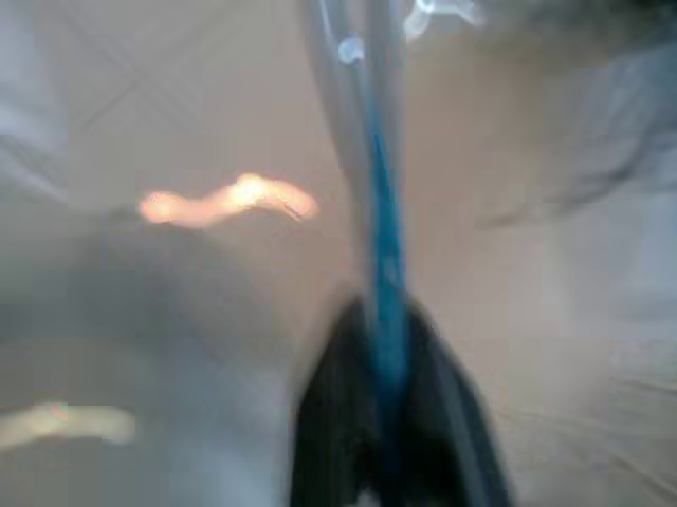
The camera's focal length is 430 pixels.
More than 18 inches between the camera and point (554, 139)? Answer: Yes.
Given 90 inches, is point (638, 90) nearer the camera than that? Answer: Yes.
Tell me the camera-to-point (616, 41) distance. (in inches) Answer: 33.8 inches.
